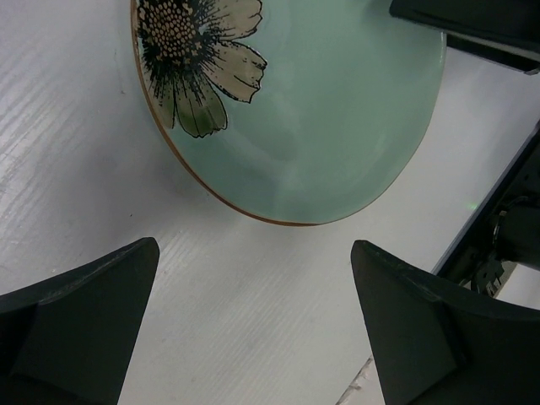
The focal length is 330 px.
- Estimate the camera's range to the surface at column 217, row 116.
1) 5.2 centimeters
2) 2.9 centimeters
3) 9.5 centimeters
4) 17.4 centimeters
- 4
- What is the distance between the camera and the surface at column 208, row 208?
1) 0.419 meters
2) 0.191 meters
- 2
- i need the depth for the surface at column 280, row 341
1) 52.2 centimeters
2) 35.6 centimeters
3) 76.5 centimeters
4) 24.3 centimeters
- 4
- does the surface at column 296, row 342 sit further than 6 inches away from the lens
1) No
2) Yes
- 2
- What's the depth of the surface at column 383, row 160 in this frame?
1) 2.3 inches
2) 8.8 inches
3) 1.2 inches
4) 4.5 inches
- 2
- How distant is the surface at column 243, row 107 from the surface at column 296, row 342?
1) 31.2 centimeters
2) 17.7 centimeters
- 2
